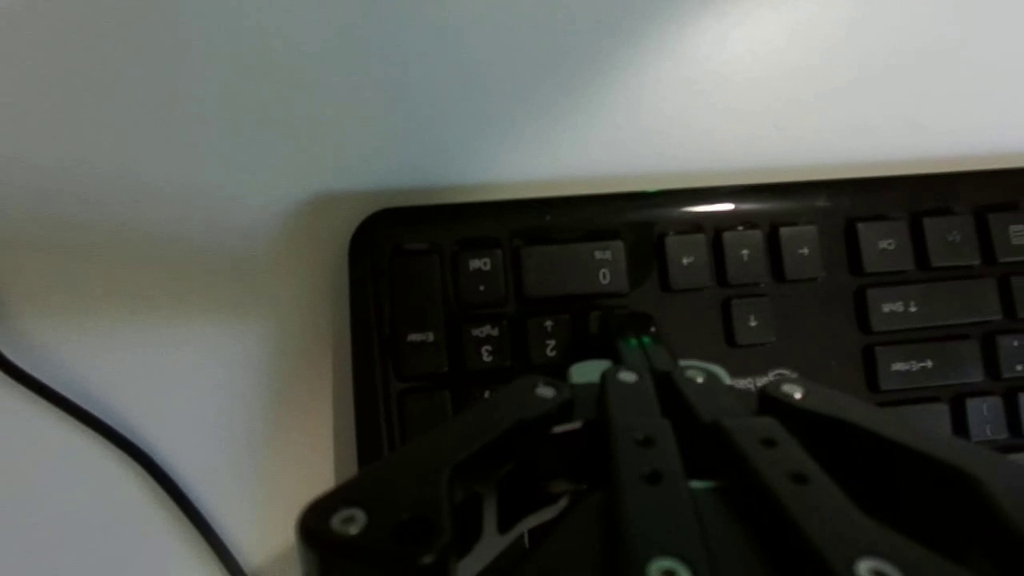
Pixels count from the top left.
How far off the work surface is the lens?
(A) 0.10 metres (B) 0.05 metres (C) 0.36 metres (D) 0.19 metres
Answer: D
